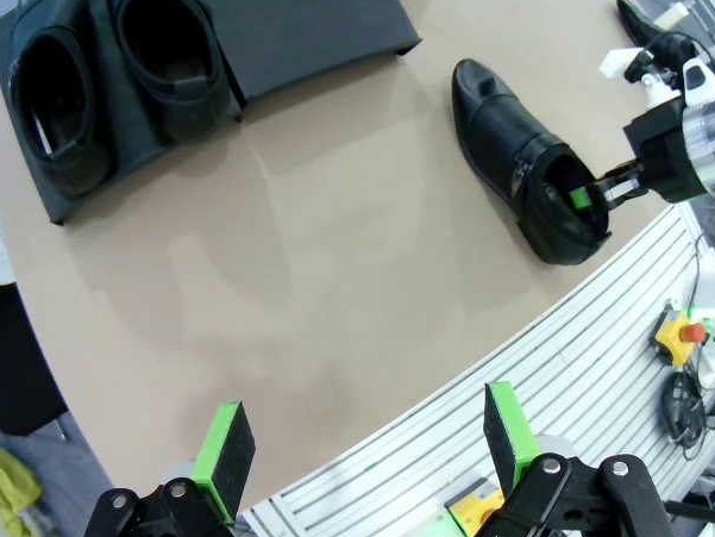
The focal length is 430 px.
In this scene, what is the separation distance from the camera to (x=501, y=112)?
451 mm

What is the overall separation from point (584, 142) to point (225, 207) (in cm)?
49.3

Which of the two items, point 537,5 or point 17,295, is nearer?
point 537,5

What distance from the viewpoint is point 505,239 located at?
48.9 centimetres

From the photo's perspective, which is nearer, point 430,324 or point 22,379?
point 430,324

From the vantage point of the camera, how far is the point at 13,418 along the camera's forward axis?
72.3 centimetres

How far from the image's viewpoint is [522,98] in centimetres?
53.5

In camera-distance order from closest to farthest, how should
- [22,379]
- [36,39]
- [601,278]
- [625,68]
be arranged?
[36,39] < [625,68] < [601,278] < [22,379]

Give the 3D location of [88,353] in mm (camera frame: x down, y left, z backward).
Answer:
(83, 272, -373)

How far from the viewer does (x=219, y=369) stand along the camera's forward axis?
1.310ft

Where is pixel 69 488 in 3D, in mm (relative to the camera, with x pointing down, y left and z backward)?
(705, 945, -1052)

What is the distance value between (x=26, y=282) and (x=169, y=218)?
180mm

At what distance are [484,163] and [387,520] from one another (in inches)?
19.25

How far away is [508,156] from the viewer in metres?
0.439

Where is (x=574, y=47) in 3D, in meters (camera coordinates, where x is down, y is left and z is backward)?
(-0.368, -0.354, -0.585)

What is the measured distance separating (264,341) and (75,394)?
211 mm

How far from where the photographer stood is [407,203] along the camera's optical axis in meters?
0.470

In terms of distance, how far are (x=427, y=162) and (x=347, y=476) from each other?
1.366ft

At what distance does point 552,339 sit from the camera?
2.072ft

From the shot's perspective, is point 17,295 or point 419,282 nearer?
point 419,282

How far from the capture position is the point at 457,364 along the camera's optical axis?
45.0cm

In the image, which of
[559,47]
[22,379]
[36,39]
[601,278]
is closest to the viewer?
[36,39]

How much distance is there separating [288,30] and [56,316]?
379 mm
